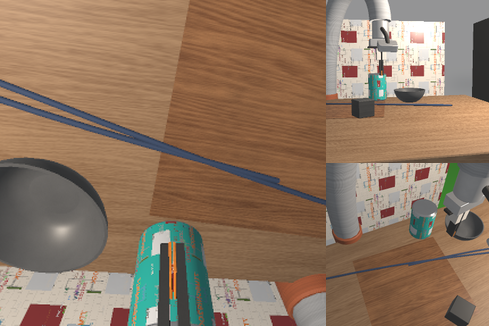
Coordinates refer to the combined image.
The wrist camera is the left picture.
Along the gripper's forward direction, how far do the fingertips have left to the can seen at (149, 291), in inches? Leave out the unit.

1.1

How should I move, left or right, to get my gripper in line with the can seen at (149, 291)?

left

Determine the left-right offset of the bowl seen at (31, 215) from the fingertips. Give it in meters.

0.147 to the left

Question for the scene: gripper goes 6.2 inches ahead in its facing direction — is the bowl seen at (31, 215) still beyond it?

No

